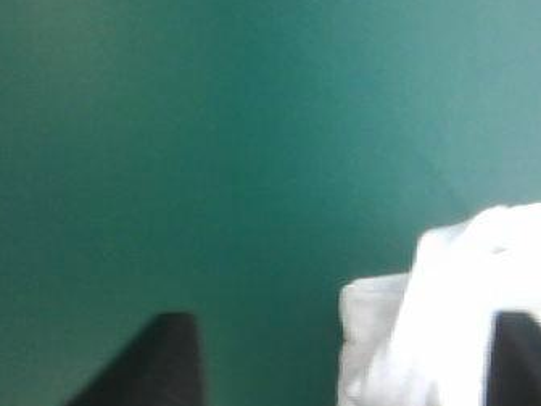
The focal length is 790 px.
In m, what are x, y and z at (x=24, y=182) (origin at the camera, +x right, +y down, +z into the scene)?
(-0.083, -0.007, 0.280)

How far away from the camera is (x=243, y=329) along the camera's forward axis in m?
0.26

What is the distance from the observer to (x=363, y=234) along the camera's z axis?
0.828 feet

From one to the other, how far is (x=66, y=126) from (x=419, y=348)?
0.478 feet

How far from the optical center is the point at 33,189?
279mm

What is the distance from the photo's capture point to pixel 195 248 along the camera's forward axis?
0.26m

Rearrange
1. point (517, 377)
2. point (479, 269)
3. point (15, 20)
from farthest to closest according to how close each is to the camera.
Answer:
point (15, 20) → point (479, 269) → point (517, 377)

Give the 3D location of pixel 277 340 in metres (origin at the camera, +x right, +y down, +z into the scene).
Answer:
(0.003, 0.043, 0.255)

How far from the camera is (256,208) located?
261 mm

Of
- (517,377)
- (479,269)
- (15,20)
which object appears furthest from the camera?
(15,20)

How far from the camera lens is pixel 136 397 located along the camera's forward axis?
0.09m

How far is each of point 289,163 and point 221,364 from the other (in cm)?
6.8

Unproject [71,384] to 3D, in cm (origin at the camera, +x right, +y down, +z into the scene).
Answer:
(-6.4, 5.8, 26.9)

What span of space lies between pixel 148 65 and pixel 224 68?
1.05 inches

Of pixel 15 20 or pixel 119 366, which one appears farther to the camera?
pixel 15 20

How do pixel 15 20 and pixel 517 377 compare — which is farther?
pixel 15 20

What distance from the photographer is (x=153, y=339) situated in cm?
10.8

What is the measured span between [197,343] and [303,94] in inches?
6.25

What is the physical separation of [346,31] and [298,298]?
0.292 feet

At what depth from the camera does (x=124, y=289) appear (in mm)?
269

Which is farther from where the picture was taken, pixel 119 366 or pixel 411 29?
pixel 411 29

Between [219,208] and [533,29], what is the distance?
11.7cm

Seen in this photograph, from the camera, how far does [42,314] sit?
0.898 feet
